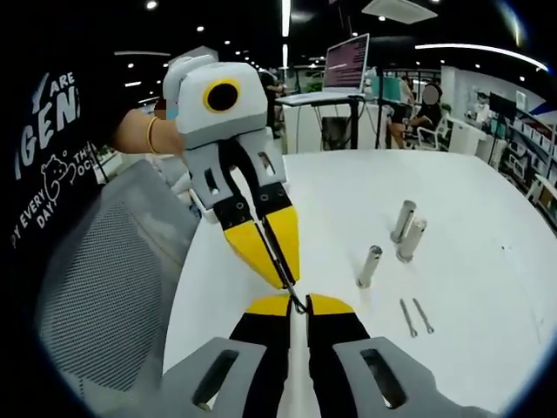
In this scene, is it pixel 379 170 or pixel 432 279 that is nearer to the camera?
pixel 432 279

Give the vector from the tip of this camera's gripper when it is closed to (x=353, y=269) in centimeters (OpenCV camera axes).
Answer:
(7.7, 1.1, 9.3)

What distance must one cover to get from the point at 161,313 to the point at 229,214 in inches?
9.18

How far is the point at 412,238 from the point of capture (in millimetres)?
192

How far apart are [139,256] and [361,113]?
78.30 inches

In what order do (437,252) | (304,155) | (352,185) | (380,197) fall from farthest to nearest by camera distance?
1. (304,155)
2. (352,185)
3. (380,197)
4. (437,252)

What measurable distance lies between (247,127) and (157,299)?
0.267 metres

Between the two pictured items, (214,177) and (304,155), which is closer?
(214,177)

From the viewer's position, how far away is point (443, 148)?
2.378m

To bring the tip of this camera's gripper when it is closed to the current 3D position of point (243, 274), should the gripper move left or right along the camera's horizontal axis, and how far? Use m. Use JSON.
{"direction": "left", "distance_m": 0.066}

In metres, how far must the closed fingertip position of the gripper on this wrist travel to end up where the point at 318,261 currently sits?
0.115

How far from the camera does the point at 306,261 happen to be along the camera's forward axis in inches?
9.32

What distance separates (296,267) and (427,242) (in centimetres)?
24.8

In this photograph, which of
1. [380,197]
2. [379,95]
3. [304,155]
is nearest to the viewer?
[380,197]

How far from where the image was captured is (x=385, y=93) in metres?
1.284

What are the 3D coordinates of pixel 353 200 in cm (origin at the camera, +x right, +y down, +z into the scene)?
(11.9, -2.2, 33.3)

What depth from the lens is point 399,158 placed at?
48.8 cm

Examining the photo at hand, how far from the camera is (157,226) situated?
247mm

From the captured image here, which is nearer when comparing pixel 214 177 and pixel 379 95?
pixel 214 177

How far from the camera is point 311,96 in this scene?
56.6cm

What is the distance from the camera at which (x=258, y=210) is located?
0.125 metres

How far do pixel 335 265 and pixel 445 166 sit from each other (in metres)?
0.554

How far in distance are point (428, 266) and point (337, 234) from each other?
0.493 feet

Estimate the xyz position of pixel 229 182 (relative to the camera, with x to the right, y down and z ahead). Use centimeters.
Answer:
(-4.5, -2.2, 13.0)

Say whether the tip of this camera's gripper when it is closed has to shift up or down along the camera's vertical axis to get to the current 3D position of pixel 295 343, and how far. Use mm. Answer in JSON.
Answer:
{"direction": "down", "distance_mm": 72}

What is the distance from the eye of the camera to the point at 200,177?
12.4cm

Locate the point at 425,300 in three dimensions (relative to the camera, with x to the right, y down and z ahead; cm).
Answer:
(16.6, 10.8, 16.3)
